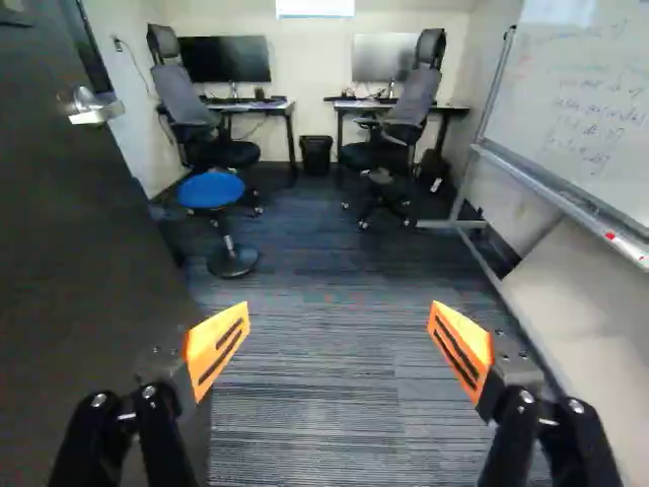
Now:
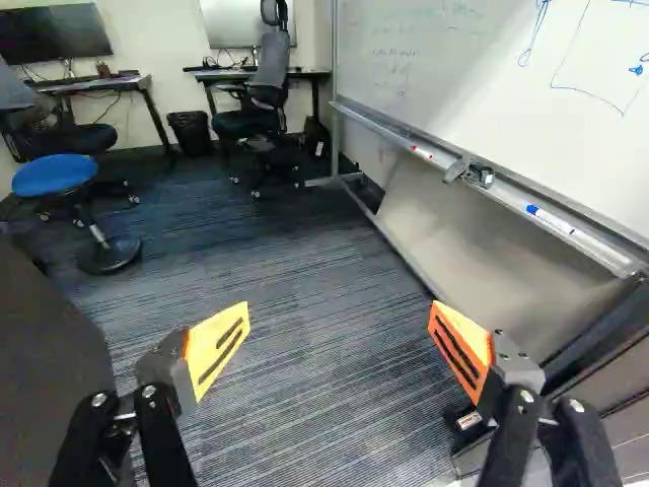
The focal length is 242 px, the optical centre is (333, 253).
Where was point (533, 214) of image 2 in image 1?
out of view
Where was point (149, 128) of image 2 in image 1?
[282, 145]
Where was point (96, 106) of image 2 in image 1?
[248, 124]
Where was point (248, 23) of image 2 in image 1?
[394, 58]
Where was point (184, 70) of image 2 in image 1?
[324, 99]
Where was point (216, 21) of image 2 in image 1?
[364, 55]
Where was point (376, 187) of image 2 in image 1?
[503, 244]
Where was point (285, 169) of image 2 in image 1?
[396, 203]
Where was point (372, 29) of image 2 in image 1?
[564, 77]
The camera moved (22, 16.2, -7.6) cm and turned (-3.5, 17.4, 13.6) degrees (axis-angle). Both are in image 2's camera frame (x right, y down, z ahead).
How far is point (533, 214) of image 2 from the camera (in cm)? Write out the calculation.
In image 1: out of view, so can't triangulate
Estimated depth ≈ 62.0 cm
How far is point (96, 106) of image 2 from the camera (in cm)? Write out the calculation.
In image 1: (248, 124)
Lens distortion: too large to triangulate
Estimated depth ≈ 228.0 cm
